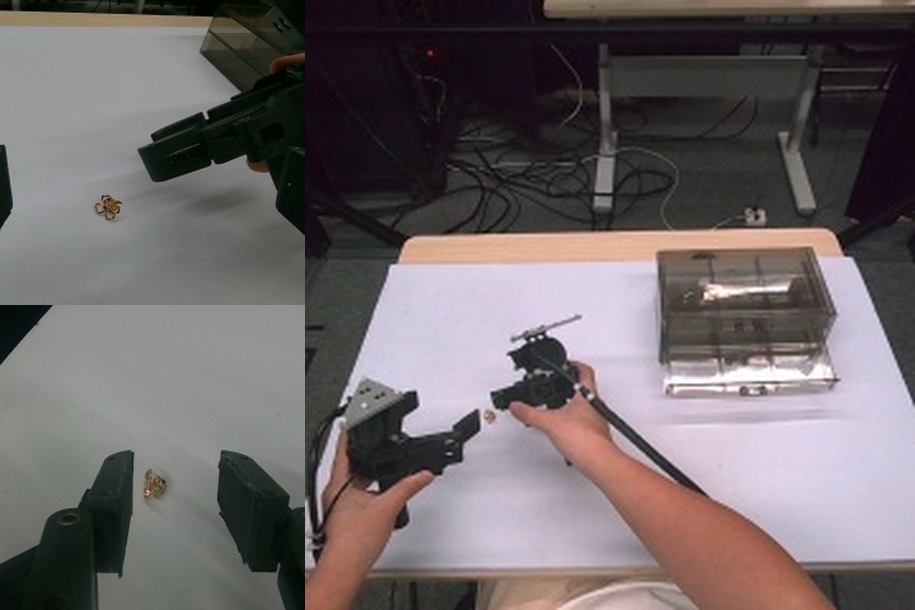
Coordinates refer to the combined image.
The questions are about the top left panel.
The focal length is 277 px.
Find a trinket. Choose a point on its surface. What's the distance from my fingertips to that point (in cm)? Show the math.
Where the fingertips would meet: pixel (149, 170), depth: about 11.4 cm
Trinket: pixel (108, 206), depth: about 20.5 cm
Forward = object depth - fingertip depth = 20.5 - 11.4 = 9.1 cm
Right of the fingertips: about -2.2 cm
Down from the fingertips: about 3.2 cm
Straight-line distance = sqrt(forward^2 + right^2 + down^2) = sqrt(9.1^2 + (-2.2)^2 + 3.2^2) = 9.9 cm
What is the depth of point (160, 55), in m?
0.384
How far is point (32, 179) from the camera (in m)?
0.207
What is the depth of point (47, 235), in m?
0.181
